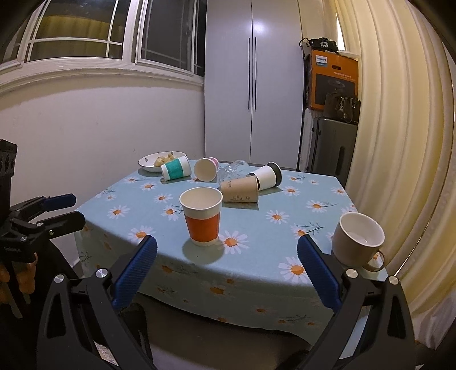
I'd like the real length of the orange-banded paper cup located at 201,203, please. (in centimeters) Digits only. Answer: 10.7
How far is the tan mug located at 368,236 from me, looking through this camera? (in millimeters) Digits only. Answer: 238
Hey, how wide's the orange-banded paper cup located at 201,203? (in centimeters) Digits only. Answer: 5.8
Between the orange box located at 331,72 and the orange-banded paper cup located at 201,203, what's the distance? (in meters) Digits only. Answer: 1.482
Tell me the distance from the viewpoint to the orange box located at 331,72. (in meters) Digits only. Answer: 0.984
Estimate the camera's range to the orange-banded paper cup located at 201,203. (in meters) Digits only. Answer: 0.306
